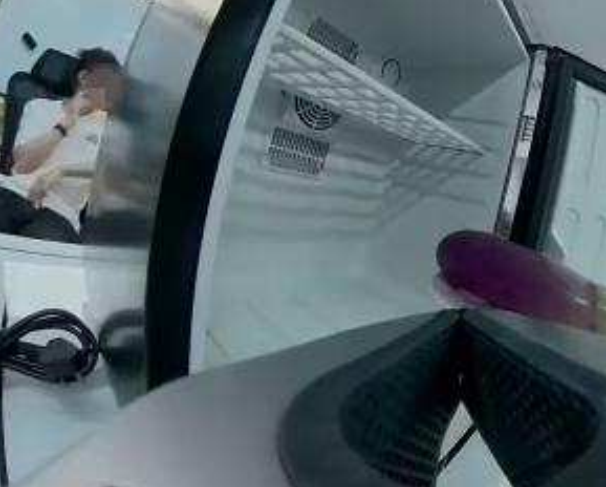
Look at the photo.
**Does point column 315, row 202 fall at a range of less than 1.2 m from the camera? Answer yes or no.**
Yes

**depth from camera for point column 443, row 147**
About 43.6 cm from the camera.

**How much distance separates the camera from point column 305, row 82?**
Looks like 29.5 cm.

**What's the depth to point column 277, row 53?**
Point column 277, row 53 sits about 22.2 cm away.

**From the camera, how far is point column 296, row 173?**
Its depth is about 43.0 cm.

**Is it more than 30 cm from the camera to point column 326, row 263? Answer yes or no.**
Yes

